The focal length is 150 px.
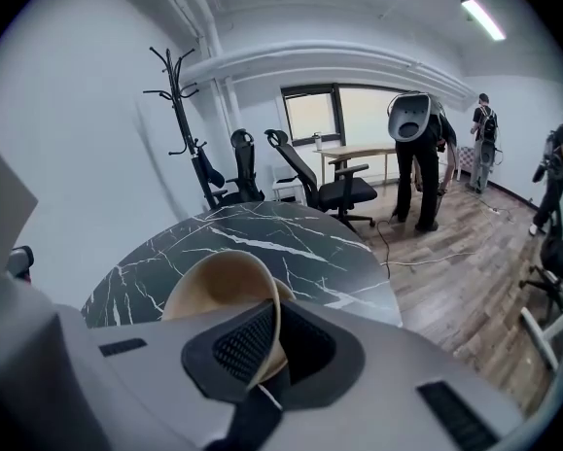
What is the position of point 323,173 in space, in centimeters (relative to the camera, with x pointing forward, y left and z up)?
(215.9, -65.1, 81.0)

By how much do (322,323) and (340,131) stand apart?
9.262 ft

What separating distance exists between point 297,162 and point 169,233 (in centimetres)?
100.6

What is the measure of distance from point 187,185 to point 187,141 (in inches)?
21.46

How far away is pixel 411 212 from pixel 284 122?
6.758 feet

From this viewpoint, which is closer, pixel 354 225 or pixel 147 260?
pixel 147 260

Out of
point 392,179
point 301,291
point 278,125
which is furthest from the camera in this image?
point 392,179

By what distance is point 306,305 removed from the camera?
9.4cm

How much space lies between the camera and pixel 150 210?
0.720m

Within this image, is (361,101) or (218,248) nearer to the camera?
(218,248)

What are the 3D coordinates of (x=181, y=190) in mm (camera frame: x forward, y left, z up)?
(1070, 845, 296)

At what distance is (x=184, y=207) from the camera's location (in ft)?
3.534

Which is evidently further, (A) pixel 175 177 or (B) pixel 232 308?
(A) pixel 175 177

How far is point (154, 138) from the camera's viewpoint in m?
0.769

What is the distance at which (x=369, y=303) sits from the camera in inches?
6.22

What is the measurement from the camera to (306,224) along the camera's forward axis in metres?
0.354

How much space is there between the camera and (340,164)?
4.739 ft

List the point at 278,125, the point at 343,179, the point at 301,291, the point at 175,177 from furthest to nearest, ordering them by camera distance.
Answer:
the point at 278,125, the point at 343,179, the point at 175,177, the point at 301,291

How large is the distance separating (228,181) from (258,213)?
5.108 ft

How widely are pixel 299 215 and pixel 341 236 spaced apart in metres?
0.143

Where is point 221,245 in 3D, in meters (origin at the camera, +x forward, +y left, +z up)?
(0.347, 0.151, -0.050)

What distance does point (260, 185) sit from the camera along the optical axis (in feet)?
7.232

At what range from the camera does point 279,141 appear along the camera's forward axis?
1.079 metres
